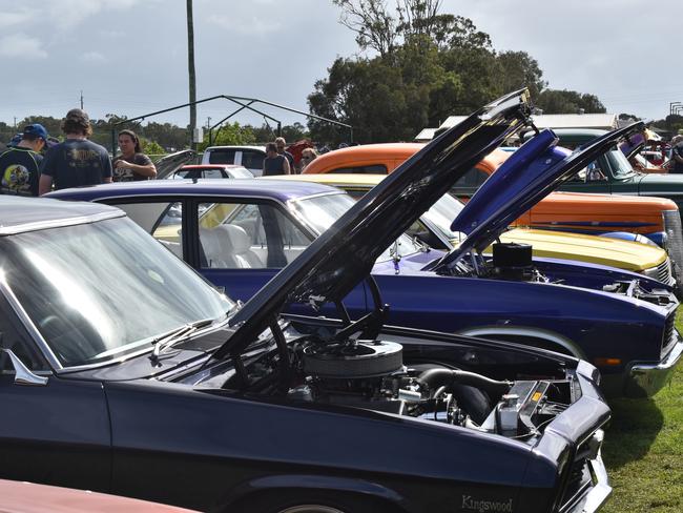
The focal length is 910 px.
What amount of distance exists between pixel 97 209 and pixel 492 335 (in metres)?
2.46

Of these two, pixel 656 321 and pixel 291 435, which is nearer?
pixel 291 435

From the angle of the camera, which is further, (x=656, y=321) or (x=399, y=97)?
(x=399, y=97)

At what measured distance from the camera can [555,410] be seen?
3.61 meters

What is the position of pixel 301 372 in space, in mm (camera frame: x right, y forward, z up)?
(-165, 3684, -472)

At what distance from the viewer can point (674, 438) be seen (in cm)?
556

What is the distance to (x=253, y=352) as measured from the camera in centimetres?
369

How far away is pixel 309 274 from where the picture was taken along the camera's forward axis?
3.29m

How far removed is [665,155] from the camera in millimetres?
33000

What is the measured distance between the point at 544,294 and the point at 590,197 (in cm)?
555

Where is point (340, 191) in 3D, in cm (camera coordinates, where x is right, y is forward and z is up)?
(0, 657, 47)

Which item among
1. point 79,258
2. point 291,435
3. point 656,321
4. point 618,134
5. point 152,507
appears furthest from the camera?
point 618,134

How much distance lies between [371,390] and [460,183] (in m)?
6.96

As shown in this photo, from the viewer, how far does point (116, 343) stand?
131 inches

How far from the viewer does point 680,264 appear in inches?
396

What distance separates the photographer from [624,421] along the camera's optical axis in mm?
5945

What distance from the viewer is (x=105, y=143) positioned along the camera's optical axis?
3042 cm

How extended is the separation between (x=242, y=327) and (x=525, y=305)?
2.48 metres

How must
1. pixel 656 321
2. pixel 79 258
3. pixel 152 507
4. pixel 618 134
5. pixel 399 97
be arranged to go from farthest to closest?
pixel 399 97 > pixel 618 134 > pixel 656 321 > pixel 79 258 > pixel 152 507

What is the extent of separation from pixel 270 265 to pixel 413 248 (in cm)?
116

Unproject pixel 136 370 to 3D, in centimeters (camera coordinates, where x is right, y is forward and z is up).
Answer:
(-72, 318, -40)

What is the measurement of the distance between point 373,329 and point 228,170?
45.4ft
